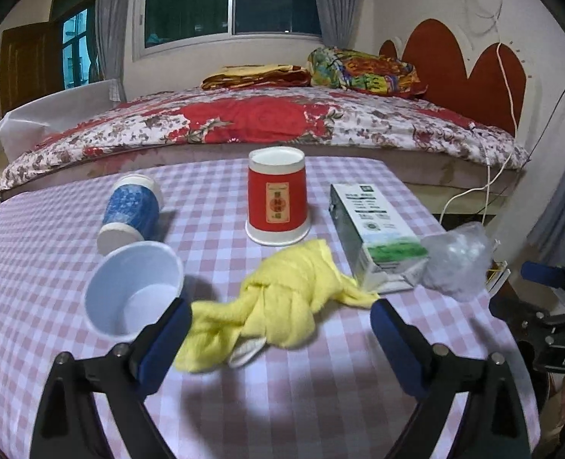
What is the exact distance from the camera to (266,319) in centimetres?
12.9

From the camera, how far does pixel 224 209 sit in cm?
28.6

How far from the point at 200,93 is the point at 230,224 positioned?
2.655 feet

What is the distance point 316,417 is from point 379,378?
1.97 inches

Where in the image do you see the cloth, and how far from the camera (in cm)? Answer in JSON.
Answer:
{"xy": [282, 300], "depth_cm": 13.1}

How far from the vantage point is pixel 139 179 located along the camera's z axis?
228 mm

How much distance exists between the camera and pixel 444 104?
859 millimetres

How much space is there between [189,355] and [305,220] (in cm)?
16.6

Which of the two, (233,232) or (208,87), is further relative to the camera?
(208,87)

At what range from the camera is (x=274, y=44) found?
1515mm

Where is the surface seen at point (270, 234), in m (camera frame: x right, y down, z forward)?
(-0.011, 0.005, 0.227)

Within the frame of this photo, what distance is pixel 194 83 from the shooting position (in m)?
1.590

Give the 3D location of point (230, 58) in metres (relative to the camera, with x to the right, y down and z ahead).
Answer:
(-0.419, -1.423, 1.530)

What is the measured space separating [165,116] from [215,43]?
1673mm

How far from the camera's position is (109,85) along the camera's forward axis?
3.612ft

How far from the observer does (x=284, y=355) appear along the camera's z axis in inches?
5.70

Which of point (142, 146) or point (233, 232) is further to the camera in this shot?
point (142, 146)

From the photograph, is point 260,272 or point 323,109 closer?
point 260,272
